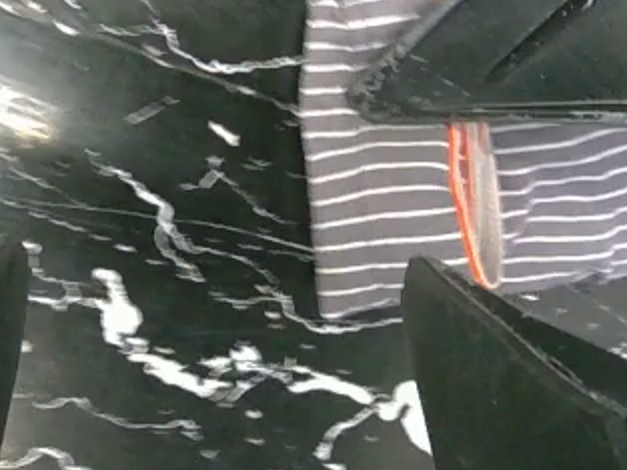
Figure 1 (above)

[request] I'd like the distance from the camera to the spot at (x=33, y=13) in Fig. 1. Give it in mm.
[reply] 209 mm.
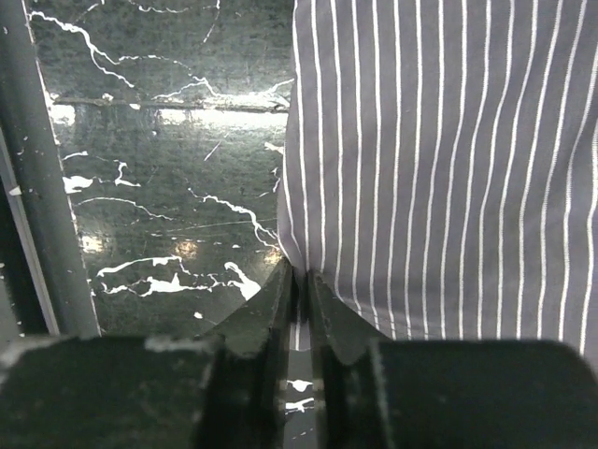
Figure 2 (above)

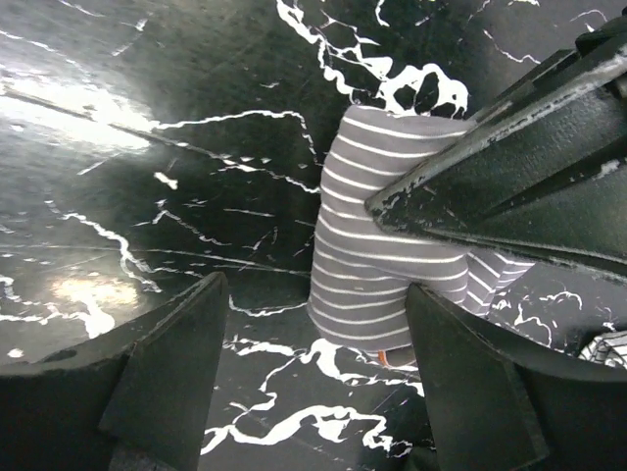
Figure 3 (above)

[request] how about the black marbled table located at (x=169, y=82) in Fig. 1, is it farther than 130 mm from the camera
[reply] Yes.
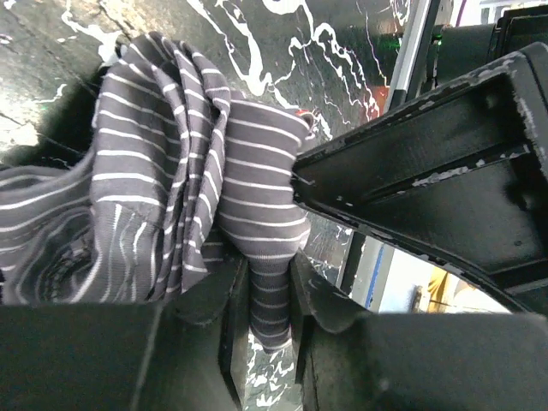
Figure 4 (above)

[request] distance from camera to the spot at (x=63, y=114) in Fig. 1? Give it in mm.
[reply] 216 mm.
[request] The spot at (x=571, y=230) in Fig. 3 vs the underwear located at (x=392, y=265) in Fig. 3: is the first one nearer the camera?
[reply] Yes.
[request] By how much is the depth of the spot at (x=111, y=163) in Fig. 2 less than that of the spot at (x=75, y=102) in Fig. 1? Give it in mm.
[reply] 70 mm.
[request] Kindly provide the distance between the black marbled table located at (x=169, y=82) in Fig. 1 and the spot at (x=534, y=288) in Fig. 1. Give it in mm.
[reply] 133 mm.
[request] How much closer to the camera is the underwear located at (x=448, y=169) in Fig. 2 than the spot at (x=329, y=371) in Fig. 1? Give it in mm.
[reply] 125 mm.
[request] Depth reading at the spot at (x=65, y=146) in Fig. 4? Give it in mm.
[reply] 96 mm.
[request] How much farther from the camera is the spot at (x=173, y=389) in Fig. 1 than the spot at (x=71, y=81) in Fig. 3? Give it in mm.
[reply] 117 mm.
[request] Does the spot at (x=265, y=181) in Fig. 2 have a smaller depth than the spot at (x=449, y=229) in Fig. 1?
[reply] Yes.
